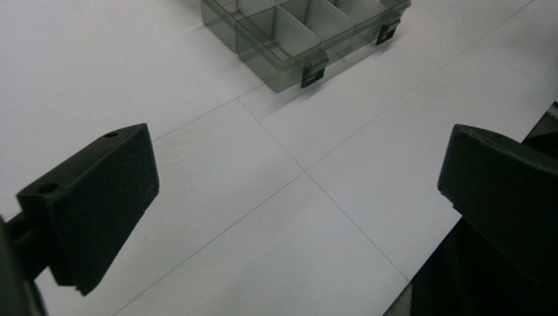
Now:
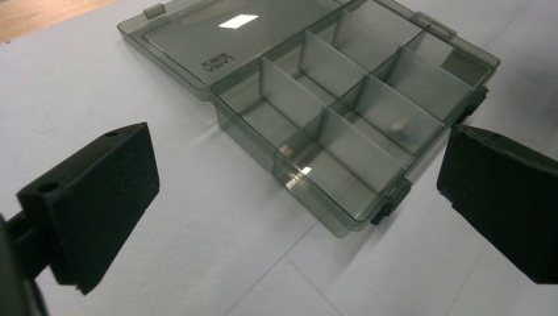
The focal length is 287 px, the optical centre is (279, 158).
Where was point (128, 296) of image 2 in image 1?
[126, 104]
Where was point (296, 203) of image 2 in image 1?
[251, 73]
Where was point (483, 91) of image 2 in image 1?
[395, 14]
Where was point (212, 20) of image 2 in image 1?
out of view
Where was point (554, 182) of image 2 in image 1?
on the gripper
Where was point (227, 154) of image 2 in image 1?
[205, 40]
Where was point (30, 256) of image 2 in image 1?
on the gripper
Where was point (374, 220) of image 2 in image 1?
[303, 85]
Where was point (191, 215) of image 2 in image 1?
[175, 69]
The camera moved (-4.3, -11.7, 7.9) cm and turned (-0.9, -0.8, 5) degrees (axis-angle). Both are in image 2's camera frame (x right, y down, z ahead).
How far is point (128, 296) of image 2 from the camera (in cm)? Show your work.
In image 1: (126, 104)
Lens distortion: small
Corrected for the turn = (126, 104) rotated by (0.9, 0.8, -5) degrees = (126, 113)
Shift in y = 113 - 296 = -183 px
Pixels from centre = 113 - 158 = -45 px
Depth = (focal length * move down - pixels from centre * move ahead) / shift = (287 * (-11.7) - (-45) * 7.9) / (-183) = (-3357.9 - (-355.5)) / (-183) = -3002.4 / (-183) = 16.4 cm
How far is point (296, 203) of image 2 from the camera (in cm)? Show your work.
In image 1: (251, 73)
Lens distortion: small
Corrected for the turn = (251, 73) rotated by (0.9, 0.8, -5) degrees = (247, 71)
Shift in y = 71 - 203 = -132 px
Pixels from centre = 71 - 158 = -87 px
Depth = (focal length * move down - pixels from centre * move ahead) / shift = (287 * (-11.7) - (-87) * 7.9) / (-132) = (-3357.9 - (-687.3)) / (-132) = -2670.6 / (-132) = 20.2 cm
